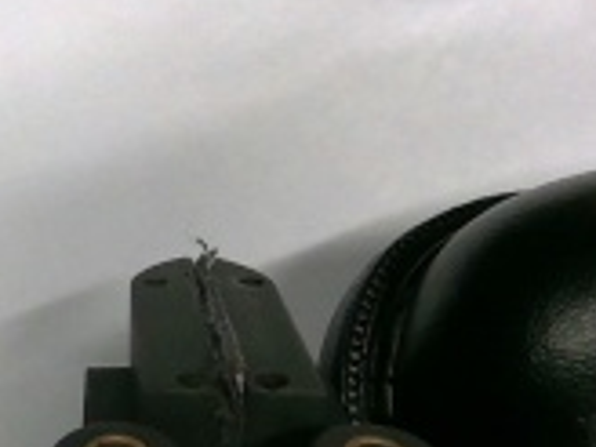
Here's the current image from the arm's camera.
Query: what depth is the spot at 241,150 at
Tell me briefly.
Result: Maybe 14.5 cm.
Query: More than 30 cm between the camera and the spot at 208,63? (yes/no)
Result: No
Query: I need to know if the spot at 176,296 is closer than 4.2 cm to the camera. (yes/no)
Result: No
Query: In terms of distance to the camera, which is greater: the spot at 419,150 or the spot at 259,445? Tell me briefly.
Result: My answer is the spot at 419,150.
